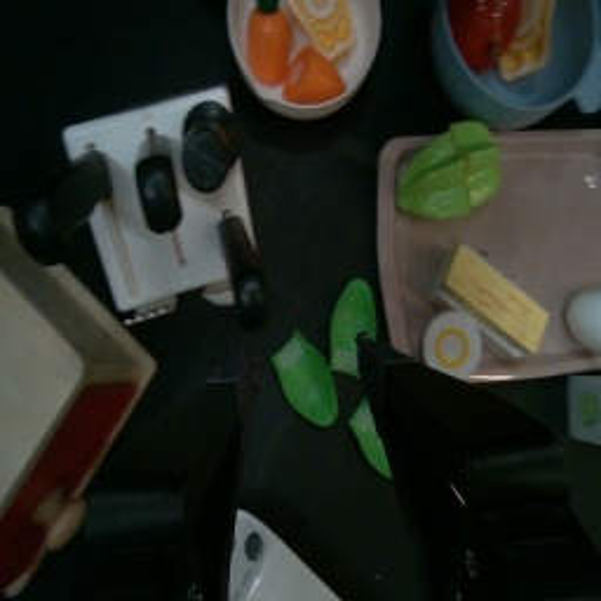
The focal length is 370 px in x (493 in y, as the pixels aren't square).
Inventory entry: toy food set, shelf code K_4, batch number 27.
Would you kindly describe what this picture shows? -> A gripper's dark jaws reach over a dark surface with toy food pieces, two bowls, a pink tray, a white holder with black-handled items and a wooden box with a red part.
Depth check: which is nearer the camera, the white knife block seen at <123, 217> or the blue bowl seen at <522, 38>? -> white knife block
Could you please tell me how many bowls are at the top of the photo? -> Two bowls.
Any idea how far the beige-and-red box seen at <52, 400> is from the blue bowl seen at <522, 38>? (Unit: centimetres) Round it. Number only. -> 37
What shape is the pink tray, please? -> It is rectangular with rounded corners.
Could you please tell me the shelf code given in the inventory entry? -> The shelf code is K_4.
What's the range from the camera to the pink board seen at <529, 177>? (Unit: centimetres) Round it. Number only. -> 31
